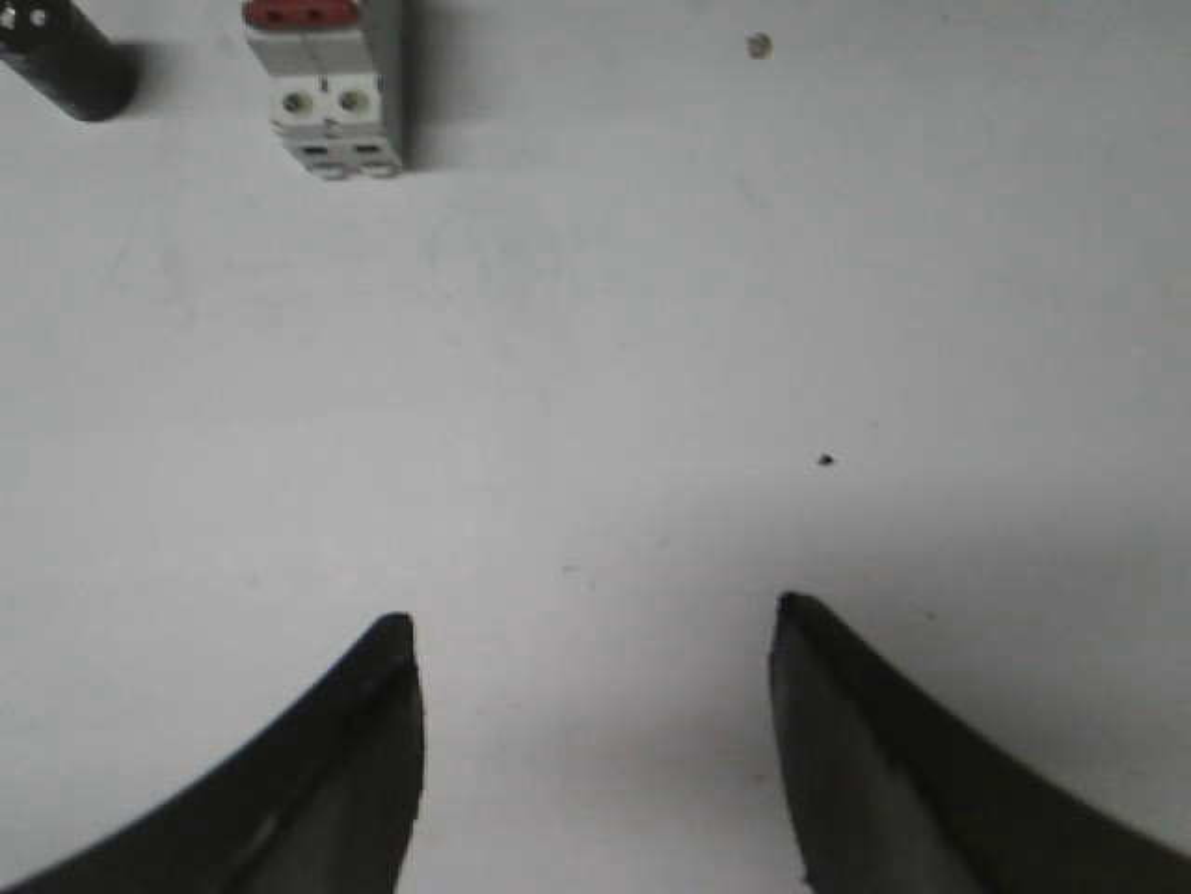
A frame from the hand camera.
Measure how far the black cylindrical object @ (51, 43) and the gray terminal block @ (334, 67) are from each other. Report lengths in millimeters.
94 millimetres
